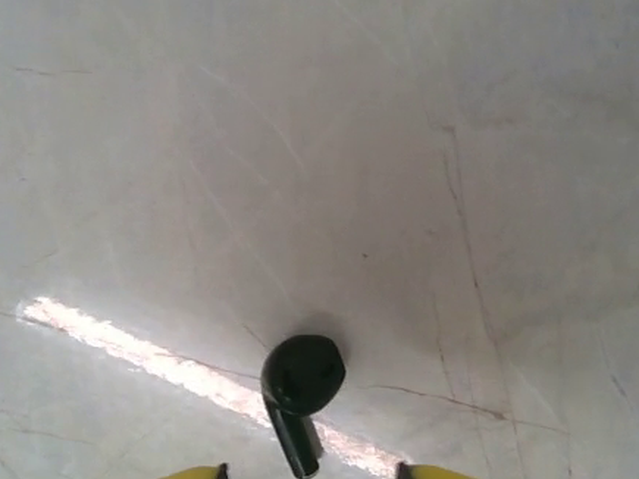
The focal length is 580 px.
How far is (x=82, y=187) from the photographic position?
117 millimetres

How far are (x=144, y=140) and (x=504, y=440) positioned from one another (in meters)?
0.10

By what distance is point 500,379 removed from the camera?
0.377 feet

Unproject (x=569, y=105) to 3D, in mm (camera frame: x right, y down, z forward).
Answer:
(44, -23, 103)

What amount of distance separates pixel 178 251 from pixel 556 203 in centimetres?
7.3

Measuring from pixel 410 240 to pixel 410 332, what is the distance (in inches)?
0.74

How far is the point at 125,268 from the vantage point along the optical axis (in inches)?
4.72

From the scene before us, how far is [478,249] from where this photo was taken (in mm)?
110

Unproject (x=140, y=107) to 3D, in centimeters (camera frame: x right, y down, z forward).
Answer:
(-3.5, -2.5, 11.3)

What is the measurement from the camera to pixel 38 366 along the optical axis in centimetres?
12.7

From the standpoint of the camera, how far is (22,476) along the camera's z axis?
0.440ft

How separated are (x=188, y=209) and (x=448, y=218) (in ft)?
0.17

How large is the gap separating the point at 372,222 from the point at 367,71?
2.8cm

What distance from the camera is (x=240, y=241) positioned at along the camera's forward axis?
11.6 cm

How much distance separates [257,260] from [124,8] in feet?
0.18

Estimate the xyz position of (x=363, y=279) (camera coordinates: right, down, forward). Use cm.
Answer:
(0.9, 0.8, 11.4)

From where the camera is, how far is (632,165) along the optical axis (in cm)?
10.4

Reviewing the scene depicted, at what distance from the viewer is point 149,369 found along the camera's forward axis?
0.12m
